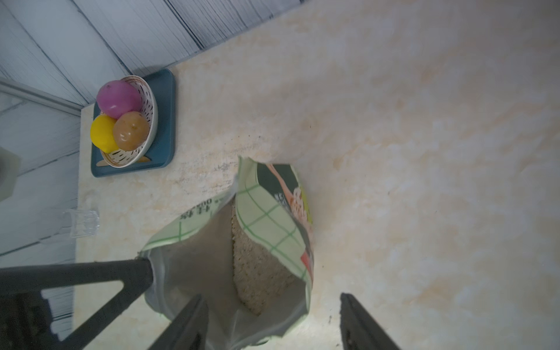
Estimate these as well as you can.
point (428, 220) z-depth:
26 centimetres
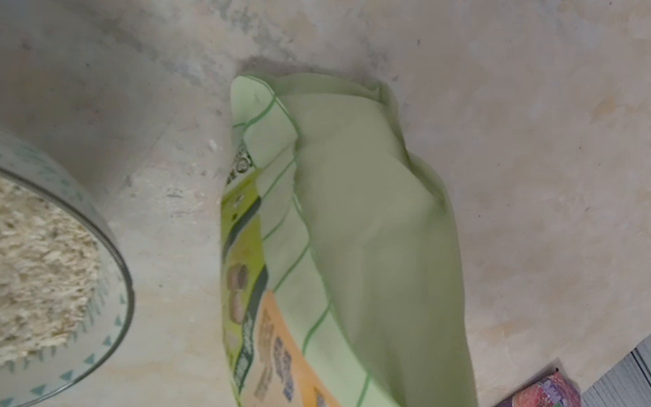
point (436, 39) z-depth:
22 centimetres
